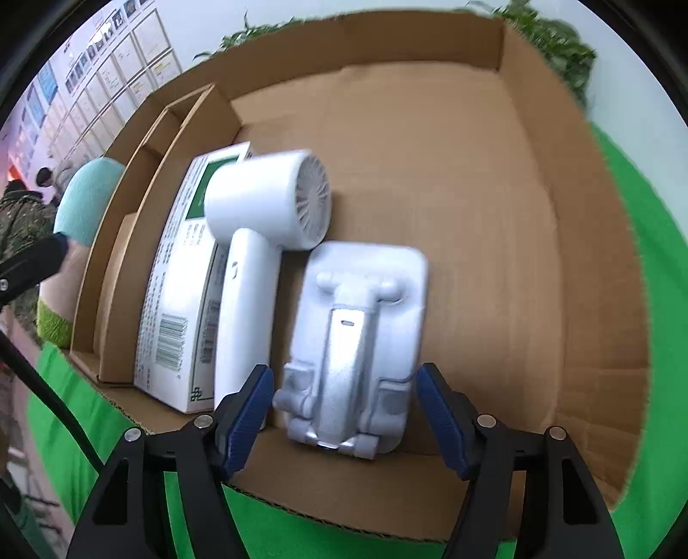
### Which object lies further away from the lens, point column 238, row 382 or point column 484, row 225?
Point column 484, row 225

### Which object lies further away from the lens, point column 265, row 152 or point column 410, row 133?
Point column 265, row 152

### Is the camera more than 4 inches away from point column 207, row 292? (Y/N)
Y

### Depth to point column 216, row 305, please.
6.5 inches

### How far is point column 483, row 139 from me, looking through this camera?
6.8 inches

